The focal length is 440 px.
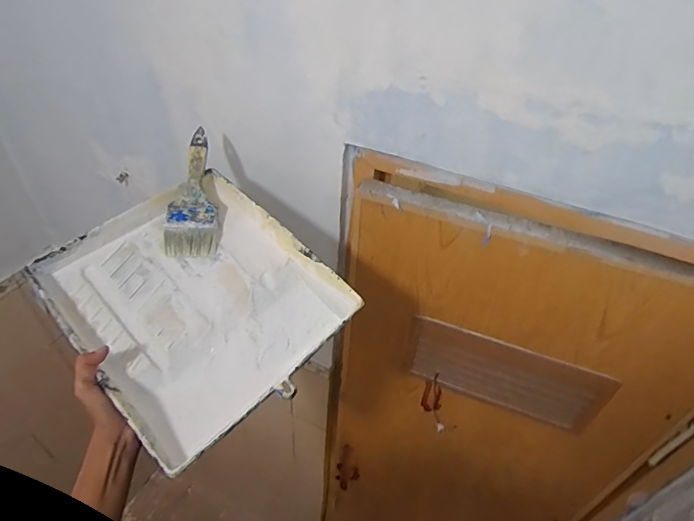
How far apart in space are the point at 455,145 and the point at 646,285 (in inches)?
12.90

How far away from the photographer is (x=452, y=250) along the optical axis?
2.298ft

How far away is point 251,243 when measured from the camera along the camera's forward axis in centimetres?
66.1

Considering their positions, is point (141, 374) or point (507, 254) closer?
point (141, 374)

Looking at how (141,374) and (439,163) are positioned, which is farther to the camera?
(439,163)

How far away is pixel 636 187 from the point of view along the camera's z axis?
1.760 ft

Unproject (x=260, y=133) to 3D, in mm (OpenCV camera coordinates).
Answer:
(-147, -218, 755)

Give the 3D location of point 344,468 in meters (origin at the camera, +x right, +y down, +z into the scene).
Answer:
(-0.009, 0.684, 1.453)

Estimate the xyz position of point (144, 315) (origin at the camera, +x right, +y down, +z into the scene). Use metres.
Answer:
(-0.268, 0.073, 0.583)

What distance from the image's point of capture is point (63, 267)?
0.593 meters

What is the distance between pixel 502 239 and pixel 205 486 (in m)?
1.991

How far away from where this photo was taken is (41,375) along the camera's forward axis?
54.83 inches

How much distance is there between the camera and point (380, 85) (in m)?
0.605

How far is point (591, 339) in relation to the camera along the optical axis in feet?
2.313

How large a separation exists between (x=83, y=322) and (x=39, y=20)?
562 millimetres

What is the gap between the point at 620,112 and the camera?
49.6cm

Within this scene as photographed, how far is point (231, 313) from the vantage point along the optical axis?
1.978 feet

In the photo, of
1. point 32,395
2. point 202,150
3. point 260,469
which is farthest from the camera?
point 260,469

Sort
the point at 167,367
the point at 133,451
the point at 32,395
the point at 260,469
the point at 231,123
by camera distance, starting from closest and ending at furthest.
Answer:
1. the point at 133,451
2. the point at 167,367
3. the point at 231,123
4. the point at 32,395
5. the point at 260,469

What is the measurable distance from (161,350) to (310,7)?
483mm

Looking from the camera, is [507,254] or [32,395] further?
[32,395]

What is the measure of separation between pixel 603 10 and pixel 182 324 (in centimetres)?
60.1

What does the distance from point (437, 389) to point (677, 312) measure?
48.9 cm
